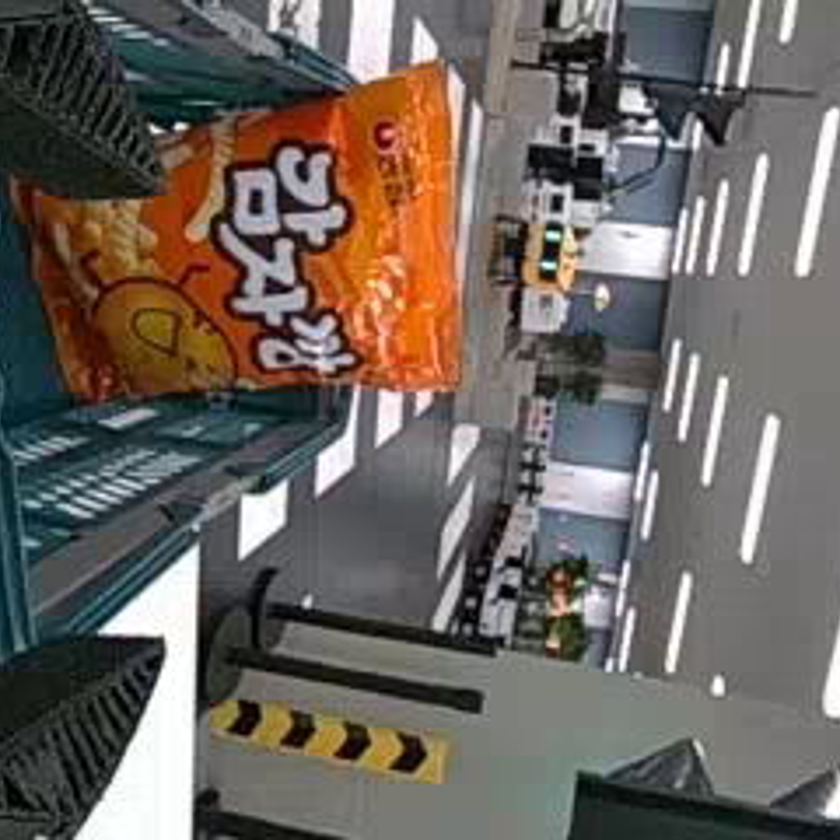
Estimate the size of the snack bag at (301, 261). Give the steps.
Actual size ≈ 22.1 cm
Endpoints: (55, 326), (451, 222)
Size in the image = √((451 − 55)² + (326 − 222)²) = 409 px
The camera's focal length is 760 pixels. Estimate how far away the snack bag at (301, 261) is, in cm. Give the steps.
Distance from the camera = focal length × actual size / size in the image = 760 × 22.1 / 409 = 41.1 cm
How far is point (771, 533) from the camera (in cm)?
574.8
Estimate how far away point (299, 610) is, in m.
2.87
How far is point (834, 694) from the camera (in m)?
4.08
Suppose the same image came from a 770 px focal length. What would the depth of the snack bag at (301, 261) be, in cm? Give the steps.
Distance from the camera = focal length × actual size / size in the image = 770 × 22.1 / 409 = 41.6 cm
